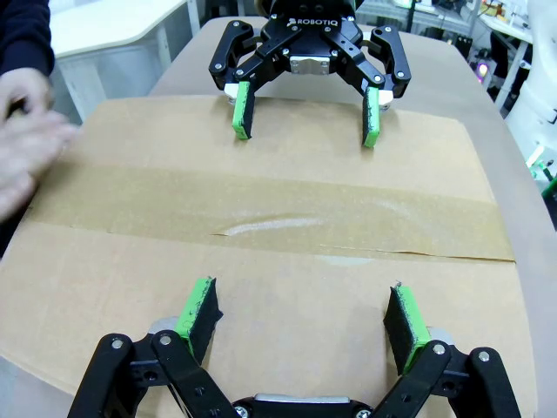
The tape at [260, 218] has a depth from the camera of 172mm.
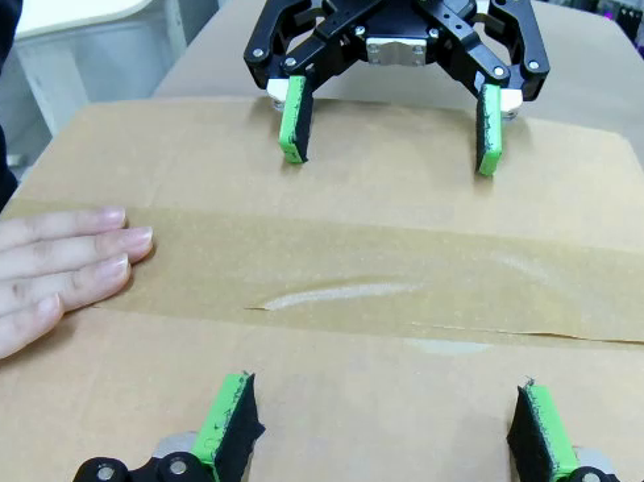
The taped box at [362, 177] has a depth from the camera of 217mm.
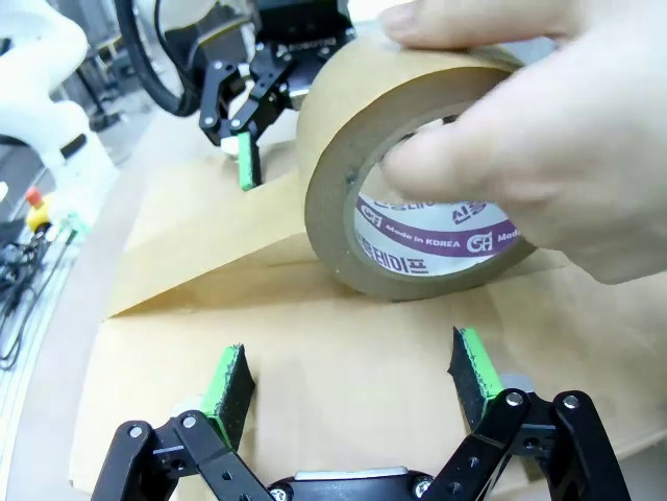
The roll at [336, 188] has a depth from the camera of 122mm.
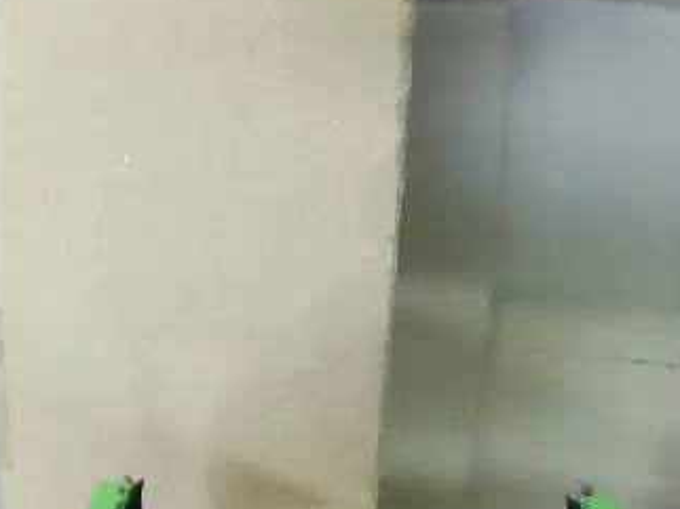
Point [404, 315] has a depth from the camera of 270mm.
